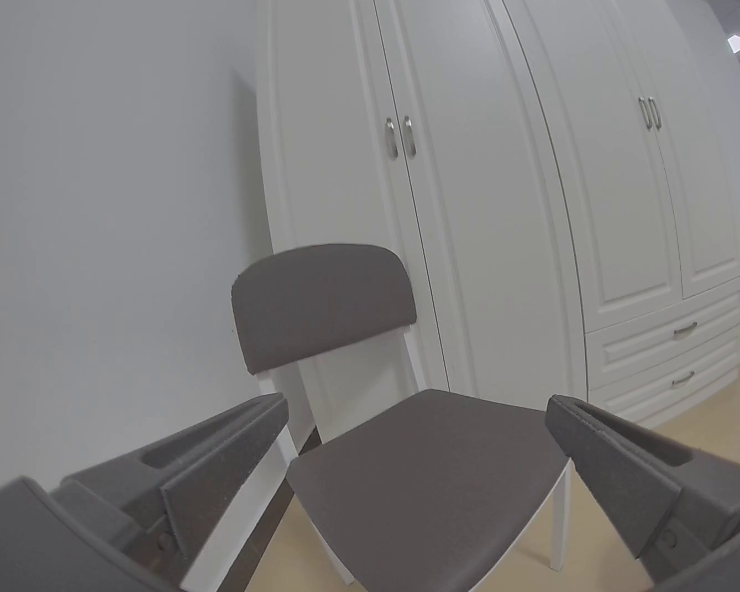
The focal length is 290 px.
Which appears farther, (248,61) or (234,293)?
(248,61)

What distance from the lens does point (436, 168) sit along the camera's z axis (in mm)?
657

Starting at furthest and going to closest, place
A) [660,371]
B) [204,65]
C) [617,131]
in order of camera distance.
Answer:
[204,65] → [660,371] → [617,131]

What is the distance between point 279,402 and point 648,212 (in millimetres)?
984

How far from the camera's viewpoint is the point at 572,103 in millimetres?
555

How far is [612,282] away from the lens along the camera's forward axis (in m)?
0.618

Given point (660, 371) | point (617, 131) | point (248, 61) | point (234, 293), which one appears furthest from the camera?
point (248, 61)

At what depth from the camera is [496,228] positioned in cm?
65.5

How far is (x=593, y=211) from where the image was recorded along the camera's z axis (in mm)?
599

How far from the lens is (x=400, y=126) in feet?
2.141

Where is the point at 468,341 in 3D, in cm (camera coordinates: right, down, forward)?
(25.0, 12.1, 71.2)

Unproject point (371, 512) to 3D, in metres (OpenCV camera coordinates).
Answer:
(-0.007, 0.283, 0.333)

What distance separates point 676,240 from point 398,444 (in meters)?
0.965

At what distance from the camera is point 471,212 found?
25.96 inches

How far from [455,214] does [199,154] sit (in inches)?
30.81

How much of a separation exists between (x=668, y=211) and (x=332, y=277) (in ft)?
3.212

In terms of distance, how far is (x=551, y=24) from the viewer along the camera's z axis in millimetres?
512

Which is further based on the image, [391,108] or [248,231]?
[248,231]

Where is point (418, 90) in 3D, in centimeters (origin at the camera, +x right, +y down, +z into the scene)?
(11.4, -53.9, 63.0)

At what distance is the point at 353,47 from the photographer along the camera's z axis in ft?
2.089

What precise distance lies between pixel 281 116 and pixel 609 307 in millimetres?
1071

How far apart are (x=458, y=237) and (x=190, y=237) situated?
0.717 meters
